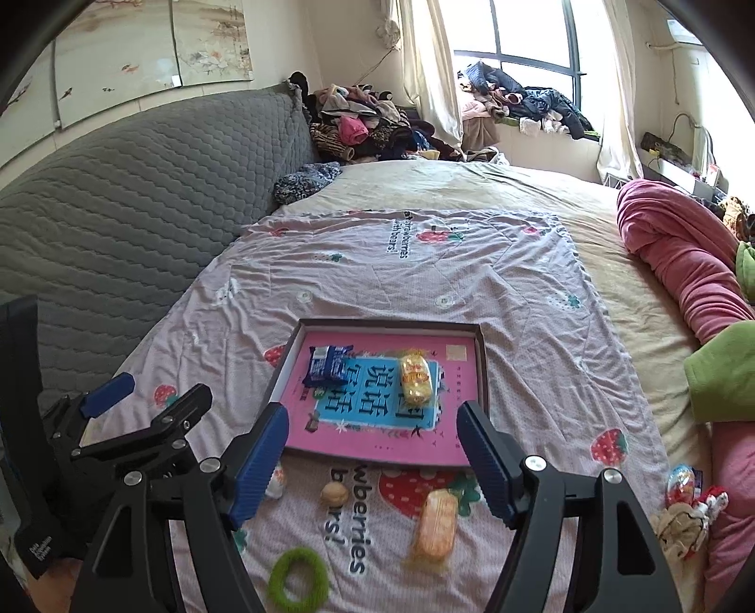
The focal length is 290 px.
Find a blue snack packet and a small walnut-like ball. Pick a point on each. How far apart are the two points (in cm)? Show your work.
Blue snack packet: pixel (326, 360), depth ≈ 42.9 cm
Small walnut-like ball: pixel (334, 494), depth ≈ 29.3 cm
Gap in the image plane ≈ 14.6 cm
Depth gap = 42.9 − 29.3 = 13.6 cm
Straight-line distance = √(gap in the image plane² + depth gap²) = √(14.6² + 13.6²) = 20.0 cm
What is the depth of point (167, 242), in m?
0.65
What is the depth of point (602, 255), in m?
0.59
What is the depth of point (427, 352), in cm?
44.6
